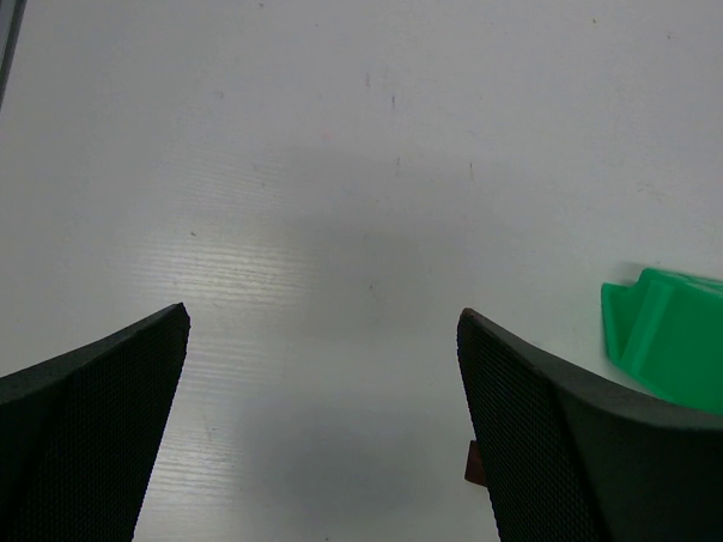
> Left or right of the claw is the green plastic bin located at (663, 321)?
right
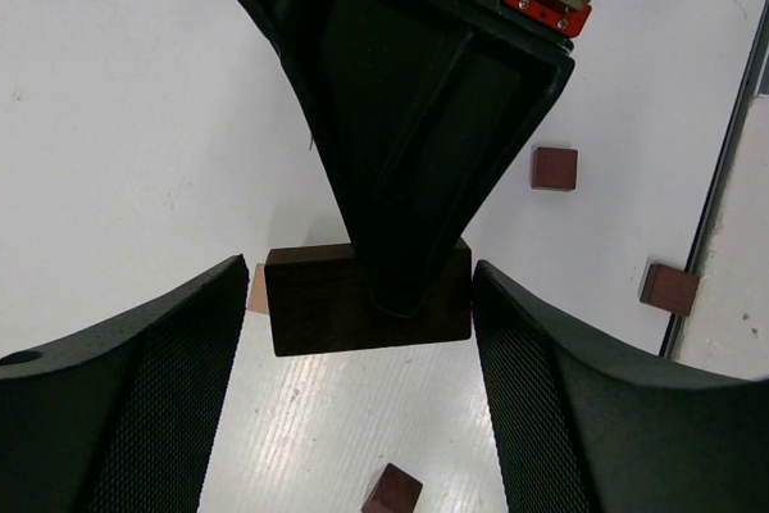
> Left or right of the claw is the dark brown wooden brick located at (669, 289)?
right
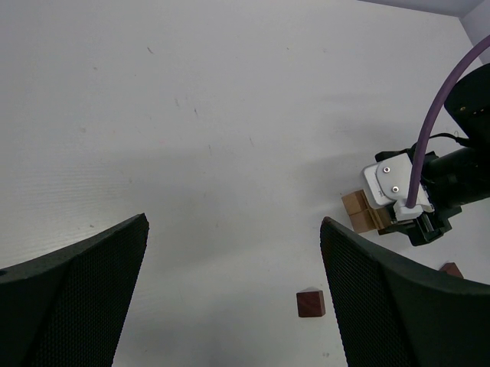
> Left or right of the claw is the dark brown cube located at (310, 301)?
right
